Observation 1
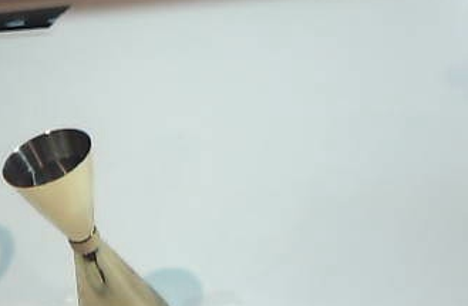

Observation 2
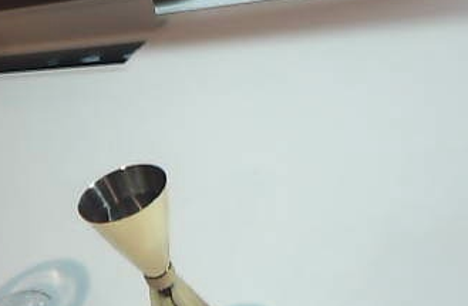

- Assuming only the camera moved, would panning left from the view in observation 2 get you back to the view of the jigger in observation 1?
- no
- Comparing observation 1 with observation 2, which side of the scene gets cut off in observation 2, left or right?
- right
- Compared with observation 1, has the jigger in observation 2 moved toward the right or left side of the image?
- right
